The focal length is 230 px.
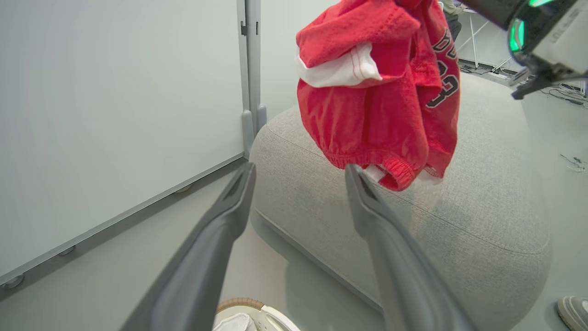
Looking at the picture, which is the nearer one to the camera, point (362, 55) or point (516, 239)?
point (362, 55)

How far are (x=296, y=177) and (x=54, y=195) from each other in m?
0.501

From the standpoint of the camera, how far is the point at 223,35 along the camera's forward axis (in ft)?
1.933

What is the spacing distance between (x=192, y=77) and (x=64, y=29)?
25.4cm

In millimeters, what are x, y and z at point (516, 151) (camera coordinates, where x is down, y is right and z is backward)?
(-10, 413, -400)

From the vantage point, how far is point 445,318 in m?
0.047

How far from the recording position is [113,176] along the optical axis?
1.674 feet

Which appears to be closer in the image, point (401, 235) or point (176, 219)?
point (401, 235)

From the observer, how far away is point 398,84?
15.7 centimetres

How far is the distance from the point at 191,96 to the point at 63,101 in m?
0.258

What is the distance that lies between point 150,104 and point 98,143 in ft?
0.448

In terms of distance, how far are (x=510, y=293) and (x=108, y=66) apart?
29.73 inches

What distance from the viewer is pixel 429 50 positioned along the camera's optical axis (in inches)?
6.41

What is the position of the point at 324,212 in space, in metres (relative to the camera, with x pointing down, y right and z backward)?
(0.099, 0.053, -0.399)

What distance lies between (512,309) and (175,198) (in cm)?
80.8

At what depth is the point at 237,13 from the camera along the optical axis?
59.7cm

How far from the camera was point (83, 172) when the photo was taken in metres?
0.457

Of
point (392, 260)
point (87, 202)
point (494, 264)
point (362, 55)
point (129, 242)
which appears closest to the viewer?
point (392, 260)

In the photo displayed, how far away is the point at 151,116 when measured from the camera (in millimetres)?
527

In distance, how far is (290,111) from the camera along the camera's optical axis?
0.519 metres

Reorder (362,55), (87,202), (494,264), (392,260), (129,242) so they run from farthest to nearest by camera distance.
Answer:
(129,242) > (87,202) > (494,264) > (362,55) > (392,260)

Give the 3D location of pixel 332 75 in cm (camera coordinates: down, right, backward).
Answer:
(-5.8, 2.6, -15.6)

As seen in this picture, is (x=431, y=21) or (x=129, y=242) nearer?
(x=431, y=21)
